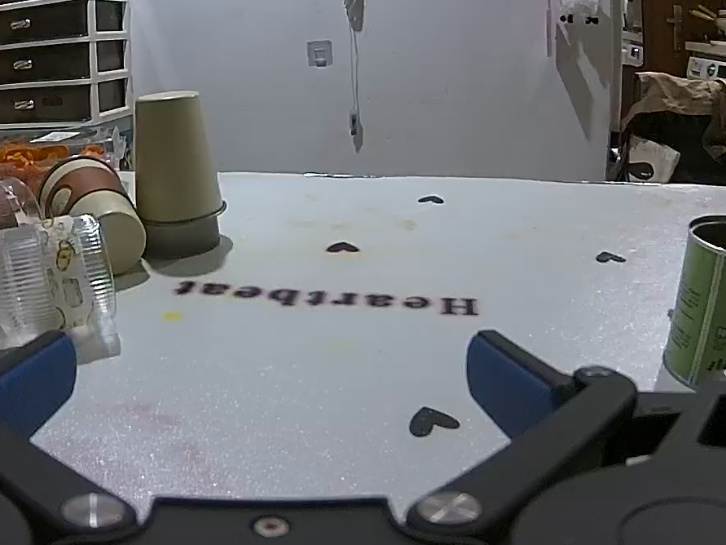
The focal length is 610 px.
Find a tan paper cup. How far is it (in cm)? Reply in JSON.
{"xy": [174, 161], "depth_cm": 48.7}
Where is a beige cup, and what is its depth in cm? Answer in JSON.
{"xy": [80, 183], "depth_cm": 47.3}
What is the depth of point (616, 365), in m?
0.293
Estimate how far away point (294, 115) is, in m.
1.336
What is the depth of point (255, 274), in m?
0.457
